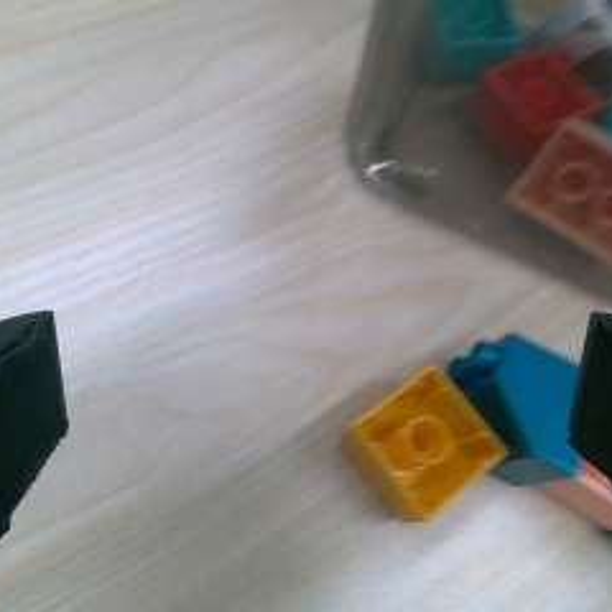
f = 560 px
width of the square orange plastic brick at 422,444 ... 0.04 m
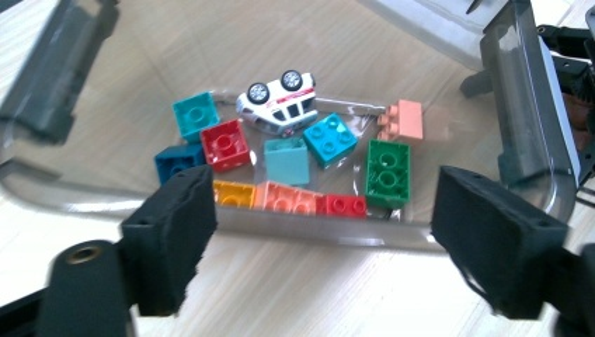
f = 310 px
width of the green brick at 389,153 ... 0.03 m
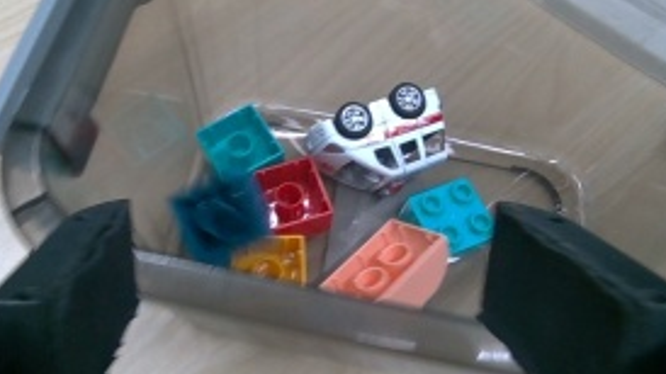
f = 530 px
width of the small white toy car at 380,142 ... 0.04 m
